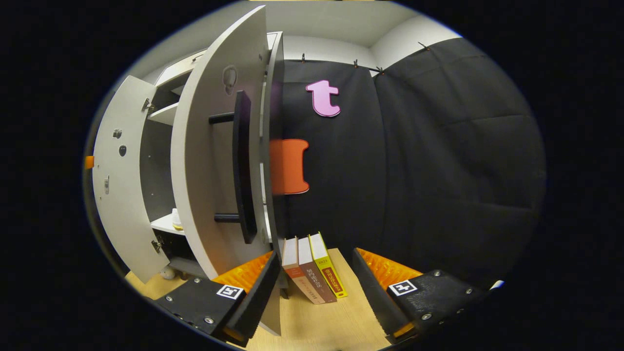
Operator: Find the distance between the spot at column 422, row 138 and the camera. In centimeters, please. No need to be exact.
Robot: 57 centimeters
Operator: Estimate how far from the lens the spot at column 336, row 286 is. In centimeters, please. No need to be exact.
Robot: 33 centimeters
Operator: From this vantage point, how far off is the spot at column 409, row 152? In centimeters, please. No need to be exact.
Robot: 65 centimeters
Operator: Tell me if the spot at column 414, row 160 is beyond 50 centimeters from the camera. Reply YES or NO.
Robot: YES
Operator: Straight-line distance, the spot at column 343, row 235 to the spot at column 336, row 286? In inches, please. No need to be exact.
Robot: 16 inches
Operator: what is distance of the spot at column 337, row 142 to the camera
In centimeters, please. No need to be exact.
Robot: 71 centimeters
